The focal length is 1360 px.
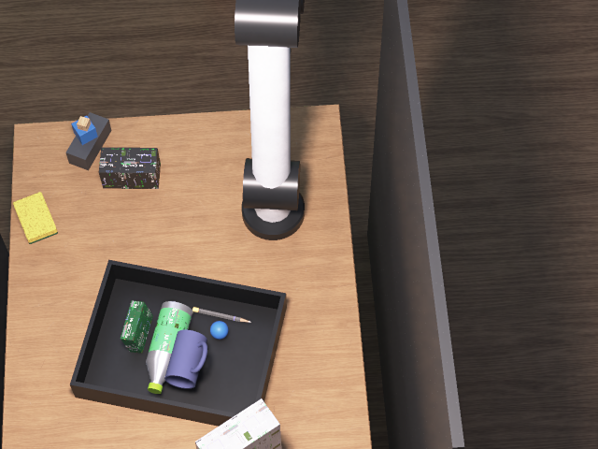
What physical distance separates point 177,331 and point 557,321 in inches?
50.86

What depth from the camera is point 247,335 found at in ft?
9.784

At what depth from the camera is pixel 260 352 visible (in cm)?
296.3

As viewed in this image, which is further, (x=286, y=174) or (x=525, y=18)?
(x=525, y=18)

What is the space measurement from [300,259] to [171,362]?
40.9 centimetres

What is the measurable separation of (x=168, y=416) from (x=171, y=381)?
83mm

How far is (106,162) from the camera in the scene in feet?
10.205

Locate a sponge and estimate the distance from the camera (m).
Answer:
[35,218], 3.100 m

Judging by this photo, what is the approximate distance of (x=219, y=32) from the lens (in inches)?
166.83

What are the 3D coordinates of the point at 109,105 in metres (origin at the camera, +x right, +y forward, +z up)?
(-0.573, 4.114, 0.361)

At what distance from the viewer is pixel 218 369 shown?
2.945 m

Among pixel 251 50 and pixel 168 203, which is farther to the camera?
pixel 168 203

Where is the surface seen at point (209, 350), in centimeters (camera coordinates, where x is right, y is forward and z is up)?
(-19.5, 296.6, -27.4)

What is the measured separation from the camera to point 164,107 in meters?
4.109

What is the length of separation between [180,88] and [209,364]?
1399mm

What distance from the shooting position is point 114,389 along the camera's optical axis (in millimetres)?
2849

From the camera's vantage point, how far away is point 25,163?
10.495 feet

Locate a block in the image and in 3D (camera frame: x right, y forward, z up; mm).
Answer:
(91,148), at (-483, 3159, 177)
